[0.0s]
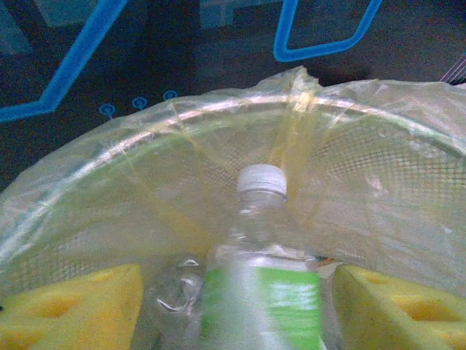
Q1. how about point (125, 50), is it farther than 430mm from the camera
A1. no

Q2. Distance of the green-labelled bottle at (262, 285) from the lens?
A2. 109mm

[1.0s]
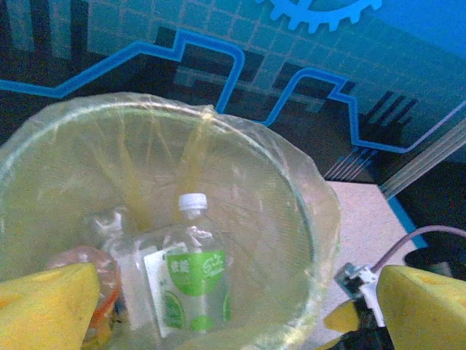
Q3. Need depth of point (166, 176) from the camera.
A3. 372mm

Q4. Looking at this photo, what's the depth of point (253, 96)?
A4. 529mm

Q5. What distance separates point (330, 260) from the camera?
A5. 241mm

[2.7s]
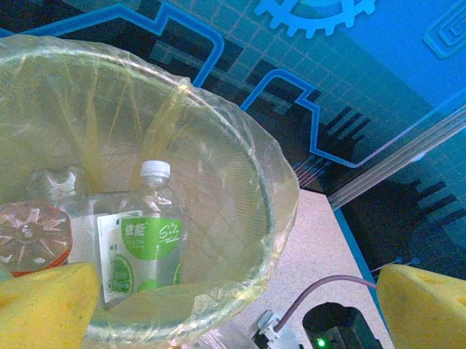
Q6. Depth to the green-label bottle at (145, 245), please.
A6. 272mm

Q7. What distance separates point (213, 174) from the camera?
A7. 339mm

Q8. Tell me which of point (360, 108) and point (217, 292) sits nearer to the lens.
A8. point (217, 292)

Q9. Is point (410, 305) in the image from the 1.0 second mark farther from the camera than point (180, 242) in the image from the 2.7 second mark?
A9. no

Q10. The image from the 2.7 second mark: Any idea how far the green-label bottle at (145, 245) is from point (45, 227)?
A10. 85mm

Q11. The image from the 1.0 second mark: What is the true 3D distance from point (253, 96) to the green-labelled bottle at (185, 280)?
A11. 364mm

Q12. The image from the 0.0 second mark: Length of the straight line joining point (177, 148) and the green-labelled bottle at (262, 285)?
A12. 74mm

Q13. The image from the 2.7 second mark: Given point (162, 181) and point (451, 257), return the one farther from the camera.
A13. point (451, 257)

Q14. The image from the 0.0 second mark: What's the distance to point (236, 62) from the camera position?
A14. 333mm

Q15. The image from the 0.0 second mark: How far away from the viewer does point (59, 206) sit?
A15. 115mm

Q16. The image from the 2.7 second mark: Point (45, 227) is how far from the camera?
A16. 234mm

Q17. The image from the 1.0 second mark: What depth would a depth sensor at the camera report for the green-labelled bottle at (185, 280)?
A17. 280mm

